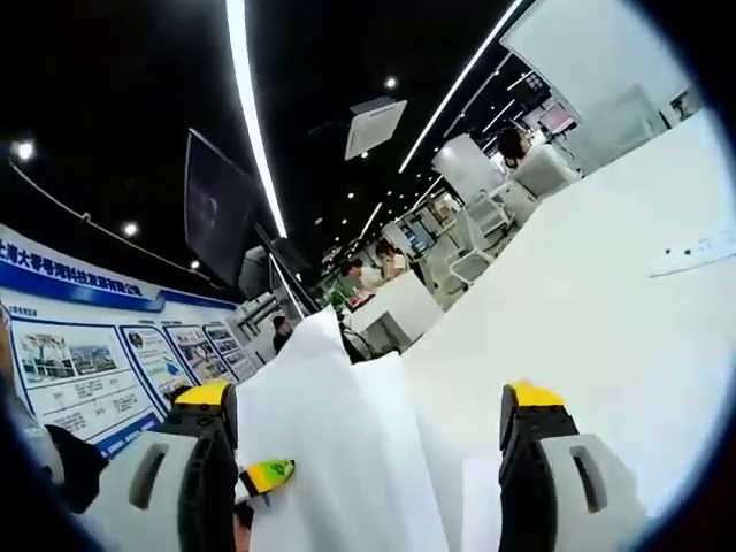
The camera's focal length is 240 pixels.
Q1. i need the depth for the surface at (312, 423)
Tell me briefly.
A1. The scene depth at the surface at (312, 423) is 0.17 metres.

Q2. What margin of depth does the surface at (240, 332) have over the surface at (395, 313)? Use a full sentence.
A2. The camera's distance to the surface at (240, 332) is greater than its distance to the surface at (395, 313) by 2.41 metres.

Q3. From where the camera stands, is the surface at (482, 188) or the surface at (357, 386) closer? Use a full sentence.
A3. For the surface at (482, 188) versus the surface at (357, 386), closer to the camera is the surface at (357, 386).

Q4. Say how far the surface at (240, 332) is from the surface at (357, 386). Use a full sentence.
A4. Taking depth into account, the surface at (240, 332) and the surface at (357, 386) are 5.04 metres apart.

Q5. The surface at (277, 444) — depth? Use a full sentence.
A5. From the viewpoint of this photo, the surface at (277, 444) is 0.17 metres away.

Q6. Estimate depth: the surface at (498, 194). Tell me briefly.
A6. The depth of the surface at (498, 194) is 3.00 metres.

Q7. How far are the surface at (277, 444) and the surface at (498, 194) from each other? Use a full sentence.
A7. The estimated distance from the surface at (498, 194) to the surface at (277, 444) is 3.70 metres.

